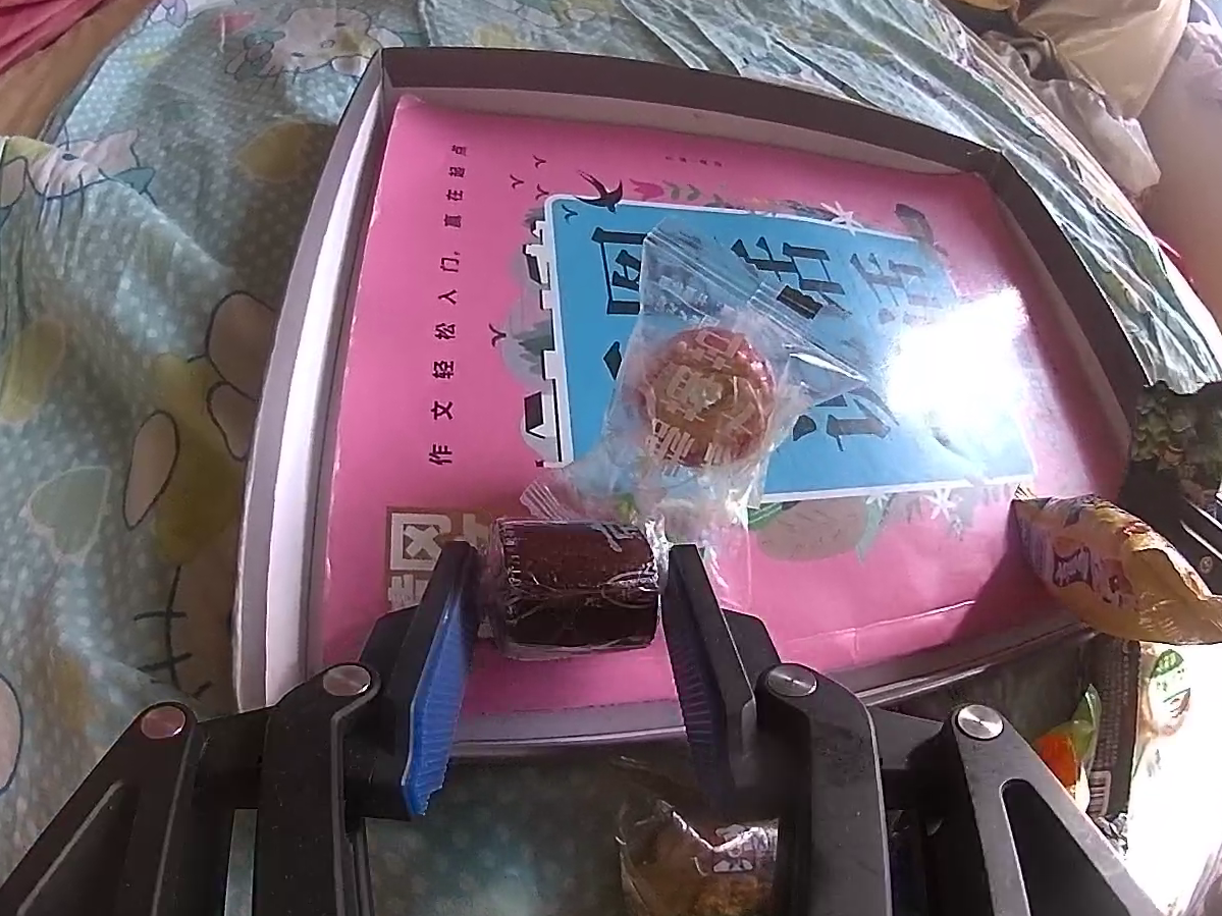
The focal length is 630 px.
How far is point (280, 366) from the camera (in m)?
0.128
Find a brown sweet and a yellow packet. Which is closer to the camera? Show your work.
Brown sweet: at (704, 393), depth ≈ 13.9 cm
Yellow packet: at (1096, 554), depth ≈ 11.8 cm
Comparison: 11.8 < 13.9
Closer to the camera: yellow packet
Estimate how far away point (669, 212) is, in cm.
21.5
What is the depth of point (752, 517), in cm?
15.5
